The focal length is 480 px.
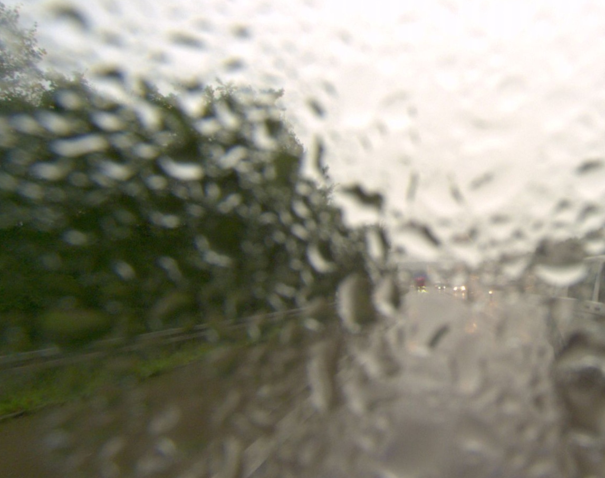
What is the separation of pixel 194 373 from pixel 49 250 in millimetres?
5397

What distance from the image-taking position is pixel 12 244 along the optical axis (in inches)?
547

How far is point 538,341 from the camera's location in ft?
27.5

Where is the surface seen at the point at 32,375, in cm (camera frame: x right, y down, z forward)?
(-377, 210, 849)

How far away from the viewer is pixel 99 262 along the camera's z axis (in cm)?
1552

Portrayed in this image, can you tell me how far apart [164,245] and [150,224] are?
254cm

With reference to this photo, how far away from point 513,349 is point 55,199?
14.6 m

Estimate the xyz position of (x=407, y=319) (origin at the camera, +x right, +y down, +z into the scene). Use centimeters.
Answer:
(492, 370, 2157)

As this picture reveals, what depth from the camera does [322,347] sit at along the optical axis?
43.8ft

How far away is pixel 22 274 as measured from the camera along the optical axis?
13301 millimetres

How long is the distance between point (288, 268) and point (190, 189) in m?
13.9

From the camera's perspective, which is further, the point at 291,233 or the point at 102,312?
the point at 291,233

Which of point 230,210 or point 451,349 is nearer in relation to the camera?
point 451,349

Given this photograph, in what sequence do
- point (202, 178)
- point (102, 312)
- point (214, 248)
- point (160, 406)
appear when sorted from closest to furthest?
point (160, 406) < point (102, 312) < point (202, 178) < point (214, 248)

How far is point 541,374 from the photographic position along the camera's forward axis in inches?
288

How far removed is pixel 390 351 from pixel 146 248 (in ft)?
30.6

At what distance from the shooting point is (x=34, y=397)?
8.67 meters

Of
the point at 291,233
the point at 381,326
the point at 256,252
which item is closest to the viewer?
the point at 381,326

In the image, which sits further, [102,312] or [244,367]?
[102,312]

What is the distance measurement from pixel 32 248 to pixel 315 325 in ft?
33.9

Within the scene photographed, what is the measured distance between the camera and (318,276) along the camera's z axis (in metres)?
39.6

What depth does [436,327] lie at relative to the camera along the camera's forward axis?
1697 centimetres

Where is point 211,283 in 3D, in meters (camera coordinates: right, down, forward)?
(-3.32, 1.88, 21.55)
